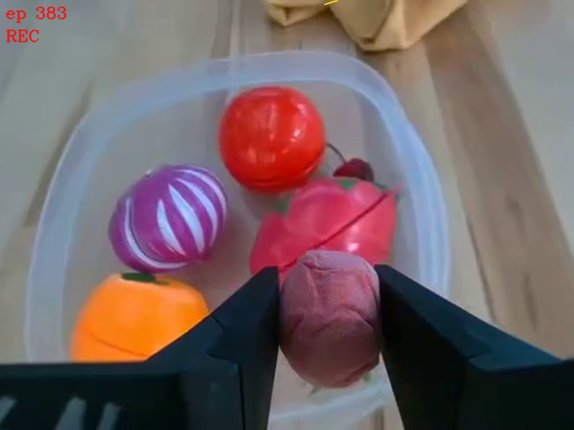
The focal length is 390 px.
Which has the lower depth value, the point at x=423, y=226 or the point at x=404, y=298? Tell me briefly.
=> Should be the point at x=404, y=298.
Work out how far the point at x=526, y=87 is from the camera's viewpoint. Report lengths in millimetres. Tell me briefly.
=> I'd say 229 mm.
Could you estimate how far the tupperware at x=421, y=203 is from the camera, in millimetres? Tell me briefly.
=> Depth: 206 mm.
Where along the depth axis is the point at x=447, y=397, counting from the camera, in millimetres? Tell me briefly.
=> It's 64 mm away.
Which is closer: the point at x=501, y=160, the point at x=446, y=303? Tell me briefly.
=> Going with the point at x=446, y=303.
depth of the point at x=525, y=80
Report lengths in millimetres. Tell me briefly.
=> 232 mm from the camera.
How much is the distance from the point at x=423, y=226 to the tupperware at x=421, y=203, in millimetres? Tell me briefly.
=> Looks like 13 mm.
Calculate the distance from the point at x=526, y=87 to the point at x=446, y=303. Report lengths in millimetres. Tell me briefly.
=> roughly 210 mm
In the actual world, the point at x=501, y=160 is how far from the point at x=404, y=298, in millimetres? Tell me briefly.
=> My estimate is 166 mm.
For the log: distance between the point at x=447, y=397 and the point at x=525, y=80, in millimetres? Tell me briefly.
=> The distance is about 234 mm.
